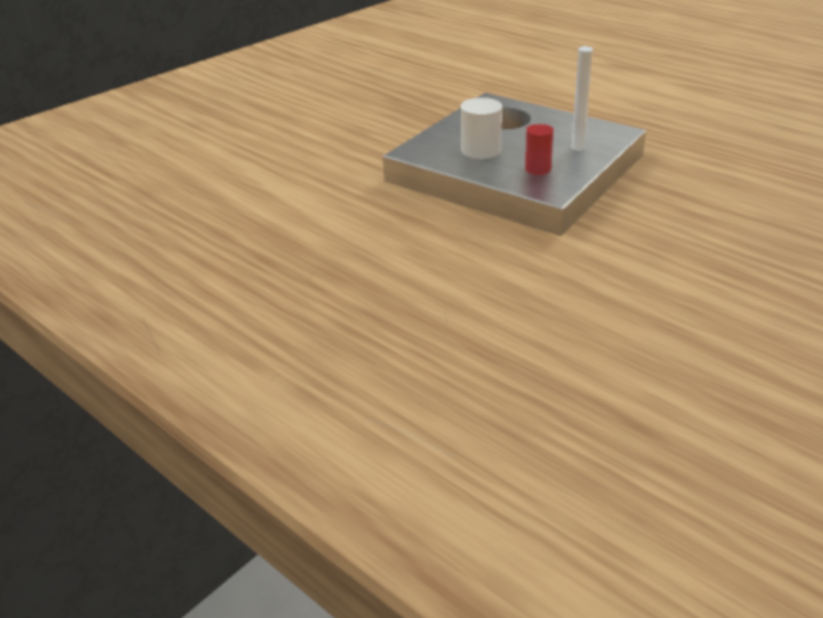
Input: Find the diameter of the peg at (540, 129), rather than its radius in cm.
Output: 1.1 centimeters
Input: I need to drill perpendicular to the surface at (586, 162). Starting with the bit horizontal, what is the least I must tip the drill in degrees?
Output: 90°
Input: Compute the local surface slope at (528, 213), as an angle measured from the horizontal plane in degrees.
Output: 90°
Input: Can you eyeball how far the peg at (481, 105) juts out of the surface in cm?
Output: 2.0 centimeters
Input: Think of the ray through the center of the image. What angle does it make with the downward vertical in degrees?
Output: 53°
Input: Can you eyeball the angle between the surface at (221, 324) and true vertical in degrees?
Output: 90°
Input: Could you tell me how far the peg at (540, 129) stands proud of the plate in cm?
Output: 1.8 centimeters
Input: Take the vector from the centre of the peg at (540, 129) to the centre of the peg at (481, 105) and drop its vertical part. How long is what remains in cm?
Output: 3.0 centimeters
